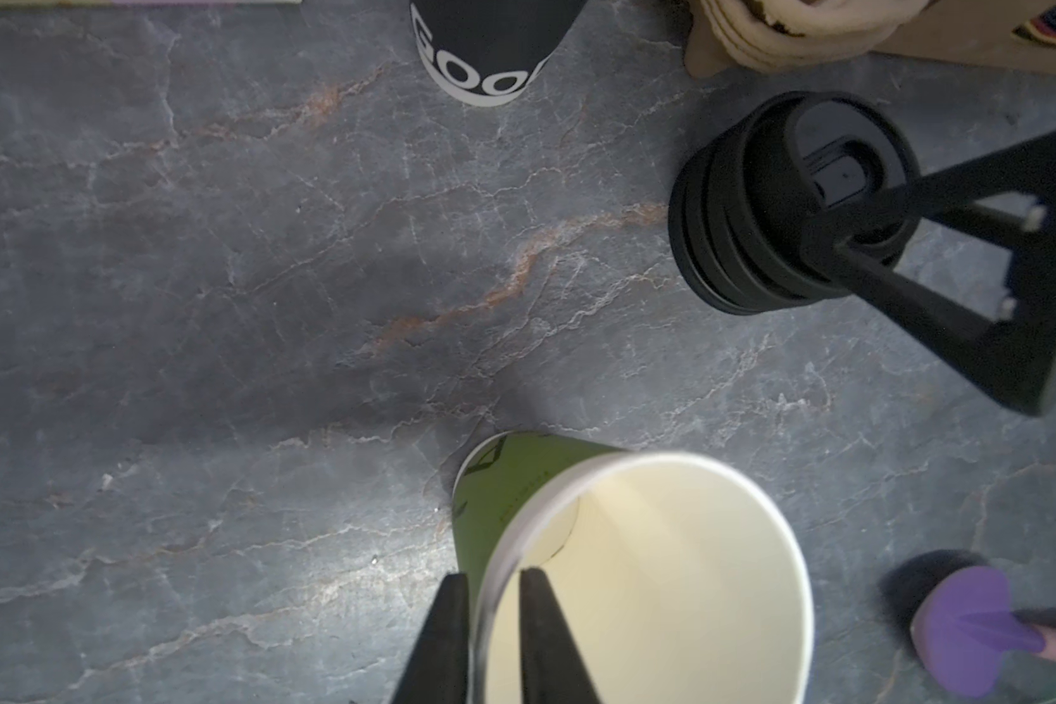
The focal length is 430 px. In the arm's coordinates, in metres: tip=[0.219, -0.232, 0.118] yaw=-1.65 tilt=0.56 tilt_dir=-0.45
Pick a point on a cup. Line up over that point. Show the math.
Cup: pixel (487, 27)
Going straight down, the gripper lands at: (429, 486)
Gap right in the picture: about 0.013 m
Gap up in the picture: about 0.161 m
Picture right, in the arm's axes = (cos(yaw), sin(yaw)) = (cos(-1.65), sin(-1.65)) = (-0.079, -0.997)
Picture up, in the arm's axes = (-sin(yaw), cos(yaw)) = (0.997, -0.079)
Move = gap right * picture right + gap up * picture up = 0.013 * (-0.079, -0.997) + 0.161 * (0.997, -0.079) = (0.159, -0.026) m
Target = tip + move = (0.219, -0.232) + (0.159, -0.026) = (0.378, -0.258) m
Distance to move = sqrt(0.159^2 + (-0.026)^2) = 0.161 m
Lined up to begin with (within 0.02 m)? 0.161 >= 0.02, so no
